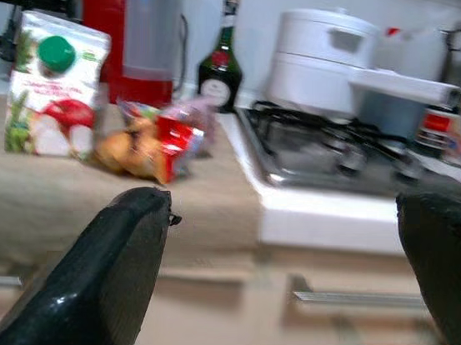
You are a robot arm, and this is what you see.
Between the brown cloth and the dark bottle, the one that comes first in depth is the brown cloth.
The estimated length of the snack packet at pixel (x=61, y=57) is 11.9 centimetres.
Going straight from the snack packet at pixel (x=61, y=57) to the dark bottle at pixel (x=220, y=71) covers 41.5 centimetres.
